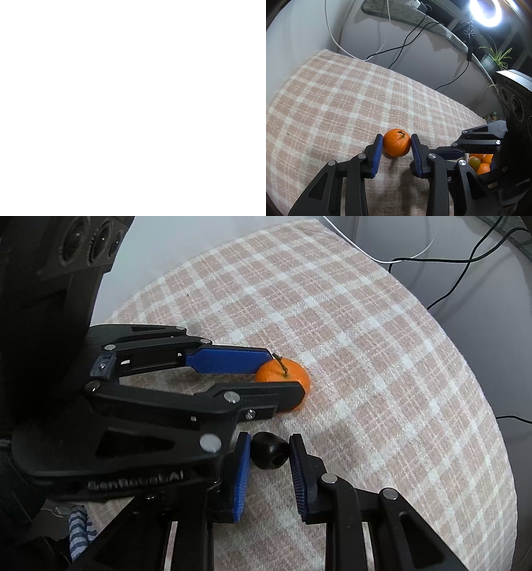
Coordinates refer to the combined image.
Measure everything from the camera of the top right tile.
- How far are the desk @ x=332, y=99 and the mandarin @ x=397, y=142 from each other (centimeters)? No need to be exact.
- approximately 12 cm
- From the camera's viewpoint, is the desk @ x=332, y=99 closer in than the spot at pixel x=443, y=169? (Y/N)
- N
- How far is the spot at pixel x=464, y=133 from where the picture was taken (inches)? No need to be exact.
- approximately 5 in
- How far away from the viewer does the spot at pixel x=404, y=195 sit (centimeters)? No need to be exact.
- approximately 10 cm
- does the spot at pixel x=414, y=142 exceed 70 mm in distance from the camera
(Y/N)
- Y
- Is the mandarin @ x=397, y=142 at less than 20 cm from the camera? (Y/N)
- Y
